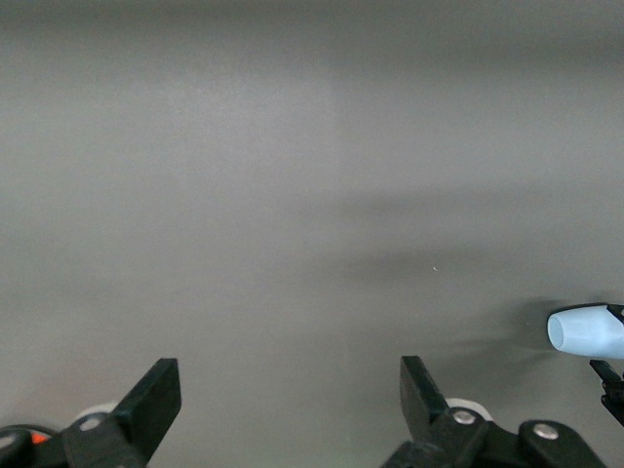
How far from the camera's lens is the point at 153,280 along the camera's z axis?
21.65 inches

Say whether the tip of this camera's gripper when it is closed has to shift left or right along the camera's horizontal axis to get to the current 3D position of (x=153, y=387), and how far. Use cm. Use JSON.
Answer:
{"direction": "left", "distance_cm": 4.4}

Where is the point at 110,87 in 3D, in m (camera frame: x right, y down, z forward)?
(-0.261, -0.193, 0.479)

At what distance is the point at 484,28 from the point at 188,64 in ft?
1.219

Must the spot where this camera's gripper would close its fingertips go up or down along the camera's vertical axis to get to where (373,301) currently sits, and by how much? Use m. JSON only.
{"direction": "down", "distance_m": 0.032}

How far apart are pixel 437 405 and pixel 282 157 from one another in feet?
1.406

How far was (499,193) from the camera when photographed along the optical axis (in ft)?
1.711

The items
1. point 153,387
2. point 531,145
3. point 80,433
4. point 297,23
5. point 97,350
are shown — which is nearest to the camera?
point 80,433

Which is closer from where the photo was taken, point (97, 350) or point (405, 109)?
point (405, 109)

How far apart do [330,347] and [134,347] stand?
302mm

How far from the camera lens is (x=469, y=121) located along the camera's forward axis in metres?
0.495

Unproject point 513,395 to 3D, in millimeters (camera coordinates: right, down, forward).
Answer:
(323, 256, 610)

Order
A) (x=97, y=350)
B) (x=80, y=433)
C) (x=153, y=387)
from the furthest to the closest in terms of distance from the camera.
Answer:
(x=97, y=350), (x=153, y=387), (x=80, y=433)

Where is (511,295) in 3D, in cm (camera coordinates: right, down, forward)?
(29.4, 8.6, 56.3)

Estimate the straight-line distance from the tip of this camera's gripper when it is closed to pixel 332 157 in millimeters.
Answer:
383

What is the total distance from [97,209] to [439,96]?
485 millimetres

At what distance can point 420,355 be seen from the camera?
1.928 feet

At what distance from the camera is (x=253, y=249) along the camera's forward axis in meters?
0.539

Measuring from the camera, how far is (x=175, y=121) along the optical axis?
0.491 metres

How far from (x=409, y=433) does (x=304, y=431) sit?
0.174 m

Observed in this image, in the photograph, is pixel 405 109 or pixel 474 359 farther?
pixel 474 359

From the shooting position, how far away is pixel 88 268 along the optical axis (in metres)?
0.544

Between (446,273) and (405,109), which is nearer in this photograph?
(405,109)

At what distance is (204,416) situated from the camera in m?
0.614

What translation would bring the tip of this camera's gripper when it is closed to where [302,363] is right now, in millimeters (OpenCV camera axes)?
(-9, 133, 425)

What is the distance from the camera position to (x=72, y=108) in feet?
1.592

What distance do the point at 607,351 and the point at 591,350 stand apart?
0.019 m
